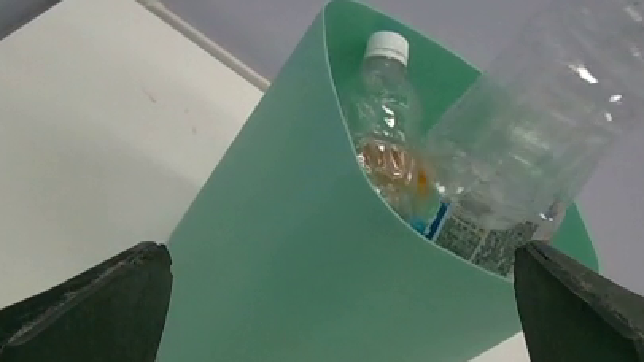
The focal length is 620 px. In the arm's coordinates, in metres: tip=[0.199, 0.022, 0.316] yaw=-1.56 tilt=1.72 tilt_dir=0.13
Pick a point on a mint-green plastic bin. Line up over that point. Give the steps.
Mint-green plastic bin: at (318, 311)
Going straight down, the gripper lands: below the picture
Error right in the picture ≈ 0.080 m
Error up in the picture ≈ 0.113 m
Picture right, in the arm's axes = (cos(yaw), sin(yaw)) = (cos(-1.56), sin(-1.56)) = (0.011, -1.000)
Picture up, in the arm's axes = (-sin(yaw), cos(yaw)) = (1.000, 0.011)
Move = error right × picture right + error up × picture up = 0.080 × (0.011, -1.000) + 0.113 × (1.000, 0.011) = (0.114, -0.079) m
Goal = tip + move = (0.199, 0.022) + (0.114, -0.079) = (0.313, -0.057) m
Length of the move = √(0.114² + (-0.079)²) = 0.139 m
Lined up before moving (within 0.02 m)? 0.139 ≥ 0.02, so no
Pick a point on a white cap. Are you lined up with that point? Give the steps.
White cap: at (385, 43)
Going straight down, the gripper lands: below the picture
Error right in the picture ≈ 0.068 m
Error up in the picture ≈ 0.282 m
Picture right, in the arm's axes = (cos(yaw), sin(yaw)) = (cos(-1.56), sin(-1.56)) = (0.011, -1.000)
Picture up, in the arm's axes = (-sin(yaw), cos(yaw)) = (1.000, 0.011)
Move = error right × picture right + error up × picture up = 0.068 × (0.011, -1.000) + 0.282 × (1.000, 0.011) = (0.283, -0.065) m
Goal = tip + move = (0.199, 0.022) + (0.283, -0.065) = (0.482, -0.043) m
Length of the move = √(0.283² + (-0.065)²) = 0.290 m
Lined up (within 0.02 m)? 0.290 ≥ 0.02, so no
